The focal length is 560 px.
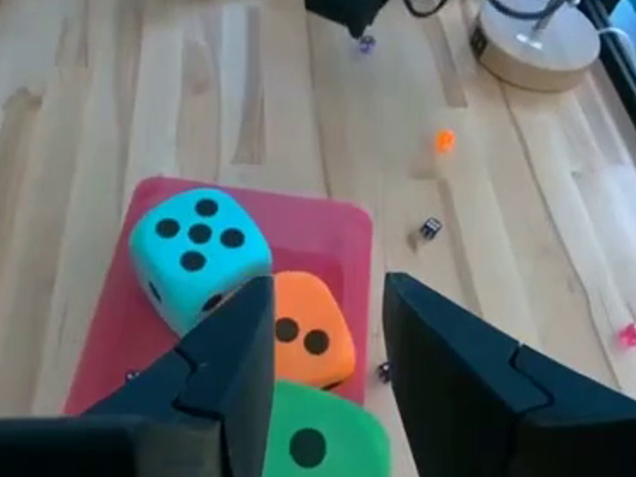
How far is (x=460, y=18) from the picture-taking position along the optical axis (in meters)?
0.683

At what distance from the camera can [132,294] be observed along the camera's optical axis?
1.464ft

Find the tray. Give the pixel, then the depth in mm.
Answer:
(122,318), 436 mm

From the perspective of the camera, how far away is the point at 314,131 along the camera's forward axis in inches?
22.10

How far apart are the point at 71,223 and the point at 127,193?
56 mm

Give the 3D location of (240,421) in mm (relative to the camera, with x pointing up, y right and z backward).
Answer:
(-22, -10, -70)

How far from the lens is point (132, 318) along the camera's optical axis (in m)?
0.437

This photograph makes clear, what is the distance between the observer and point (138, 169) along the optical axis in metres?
0.510

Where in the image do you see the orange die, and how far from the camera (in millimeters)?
[311, 328], 369 millimeters

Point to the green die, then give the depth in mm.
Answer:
(316, 455), 255 mm

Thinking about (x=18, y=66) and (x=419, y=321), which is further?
(x=18, y=66)

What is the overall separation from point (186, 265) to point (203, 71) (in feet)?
0.944

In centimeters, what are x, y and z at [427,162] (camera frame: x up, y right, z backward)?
(7.6, 10.7, -55.9)

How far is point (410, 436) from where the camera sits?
94 millimetres

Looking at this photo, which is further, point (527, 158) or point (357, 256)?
point (527, 158)

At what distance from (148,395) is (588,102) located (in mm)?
677

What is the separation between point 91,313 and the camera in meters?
0.437

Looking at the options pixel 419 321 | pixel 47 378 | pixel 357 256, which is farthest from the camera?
pixel 357 256

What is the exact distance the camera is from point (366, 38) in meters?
0.640

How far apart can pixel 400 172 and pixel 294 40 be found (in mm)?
207
